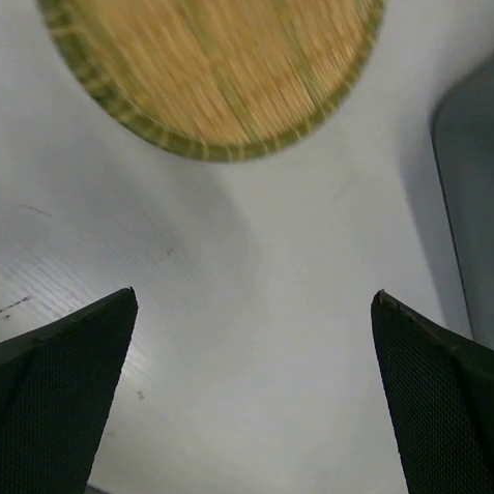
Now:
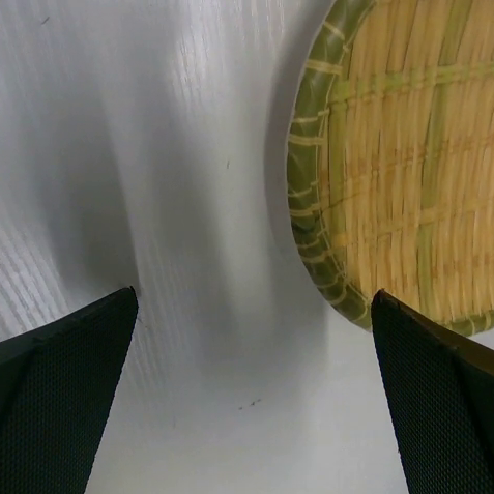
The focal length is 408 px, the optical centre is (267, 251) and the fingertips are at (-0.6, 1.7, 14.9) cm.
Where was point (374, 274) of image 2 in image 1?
[190, 117]
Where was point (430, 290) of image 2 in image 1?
[247, 115]
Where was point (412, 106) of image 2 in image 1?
out of view
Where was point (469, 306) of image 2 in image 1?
[289, 117]
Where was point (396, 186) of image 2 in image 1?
[170, 43]
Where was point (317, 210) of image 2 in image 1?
[108, 82]
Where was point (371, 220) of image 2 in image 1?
[163, 75]
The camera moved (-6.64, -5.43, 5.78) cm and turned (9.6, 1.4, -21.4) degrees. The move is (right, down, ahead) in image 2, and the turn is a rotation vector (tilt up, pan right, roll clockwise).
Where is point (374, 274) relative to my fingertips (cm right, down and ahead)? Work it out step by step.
Match in image 1: (190, 117)
Lens distortion: small
Without the rotation = (190, 117) rotated by (-9.6, -1.4, 21.4) degrees = (223, 168)
Disparity in x = 223 - 374 = -151 px
Pixels from centre = 223 - 267 = -44 px
Depth = (focal length · move right - pixels from centre · move ahead) / disparity = (408 · (-6.64) - (-44) · 5.78) / (-151) = (-2709.12 - (-254.32)) / (-151) = -2454.8 / (-151) = 16.3 cm
Right of the camera = (x - centre x) · depth / focal length = (374 - 267) · 16.3 / 408 = 4.3 cm
Down from the camera = (y - centre y) · depth / focal length = (274 - 251) · 16.3 / 408 = 0.9 cm
From the fingertips = (right, down, depth) - fingertips = (4.3, 0.9, 16.3) - (-0.6, 1.7, 14.9) = (4.9, -0.8, 1.4) cm
If I closed now, would that point be between the fingertips? maybe
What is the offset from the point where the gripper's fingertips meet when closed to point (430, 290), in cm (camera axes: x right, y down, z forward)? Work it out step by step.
Match in image 1: (247, 115)
Lens distortion: small
Without the rotation = (247, 115) rotated by (-9.6, -1.4, 21.4) degrees = (275, 186)
Disparity in x = 275 - 430 = -155 px
Pixels from centre = 275 - 267 = 8 px
Depth = (focal length · move right - pixels from centre · move ahead) / disparity = (408 · (-6.64) - 8 · 5.78) / (-155) = (-2709.12 - 46.24) / (-155) = -2755.36 / (-155) = 17.8 cm
Right of the camera = (x - centre x) · depth / focal length = (430 - 267) · 17.8 / 408 = 7.1 cm
Down from the camera = (y - centre y) · depth / focal length = (290 - 251) · 17.8 / 408 = 1.7 cm
From the fingertips = (right, down, depth) - fingertips = (7.1, 1.7, 17.8) - (-0.6, 1.7, 14.9) = (7.7, 0.0, 2.9) cm
If I closed now, would that point be between the fingertips? no
